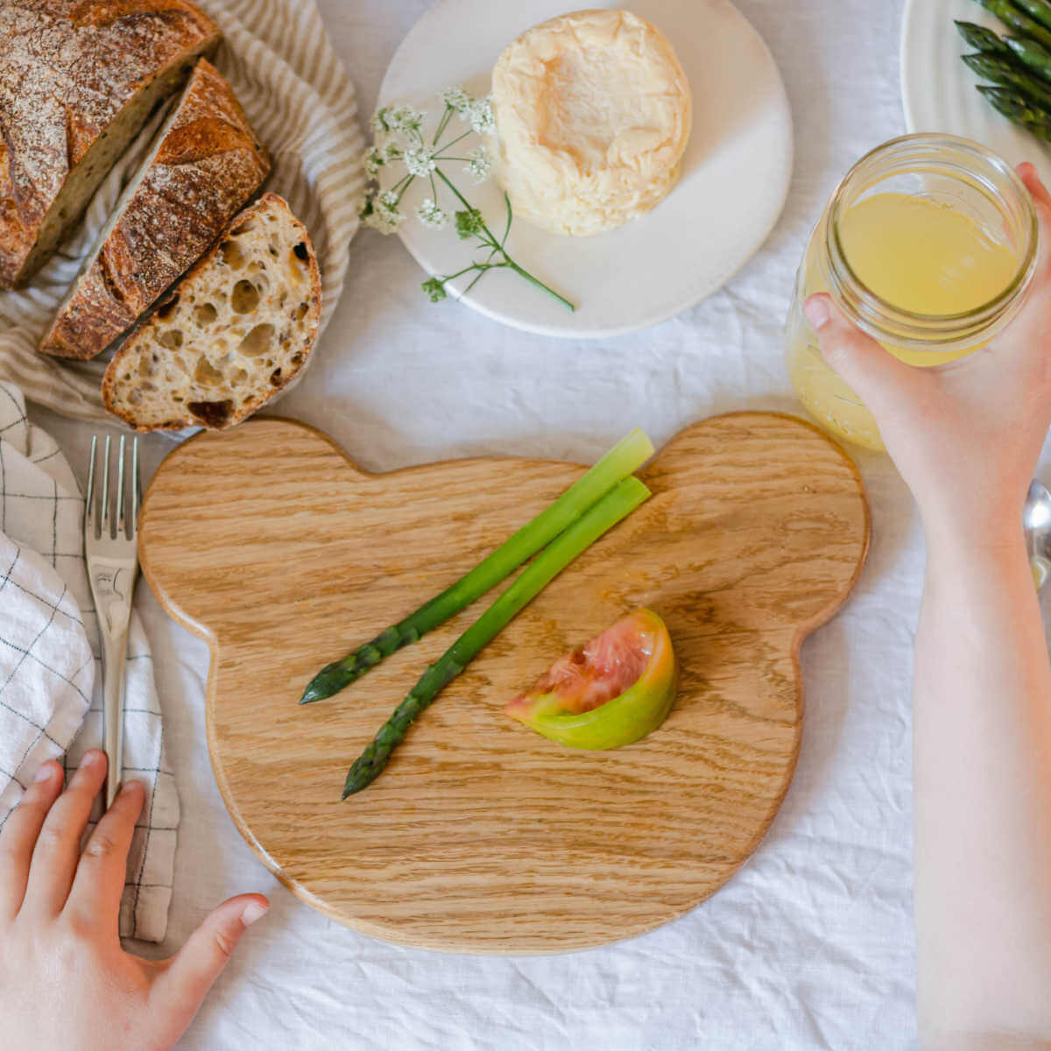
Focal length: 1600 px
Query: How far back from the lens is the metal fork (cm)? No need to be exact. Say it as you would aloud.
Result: sixty-five centimetres
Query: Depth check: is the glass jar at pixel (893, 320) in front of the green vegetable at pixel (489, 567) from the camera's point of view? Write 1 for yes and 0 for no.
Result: 1
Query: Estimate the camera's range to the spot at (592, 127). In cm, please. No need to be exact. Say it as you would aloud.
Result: sixty-three centimetres
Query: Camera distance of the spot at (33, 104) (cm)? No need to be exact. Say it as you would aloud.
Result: sixty-one centimetres
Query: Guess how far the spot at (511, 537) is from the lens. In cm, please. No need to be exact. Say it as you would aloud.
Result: sixty-five centimetres
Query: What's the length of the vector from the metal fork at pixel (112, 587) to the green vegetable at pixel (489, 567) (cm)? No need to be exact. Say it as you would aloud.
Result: fifteen centimetres
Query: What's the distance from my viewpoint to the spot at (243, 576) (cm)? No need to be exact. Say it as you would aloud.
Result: sixty-five centimetres
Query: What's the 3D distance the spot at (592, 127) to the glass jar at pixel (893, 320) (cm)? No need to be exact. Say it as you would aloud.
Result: sixteen centimetres
